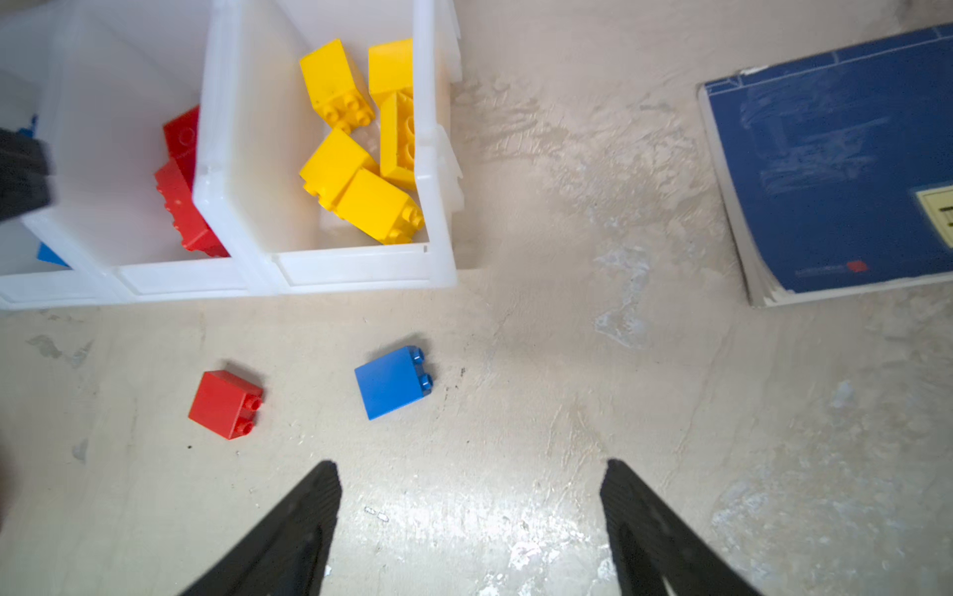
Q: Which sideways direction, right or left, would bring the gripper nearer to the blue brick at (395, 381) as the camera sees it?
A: left
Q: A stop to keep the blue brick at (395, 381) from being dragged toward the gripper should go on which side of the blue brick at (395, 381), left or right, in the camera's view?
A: right
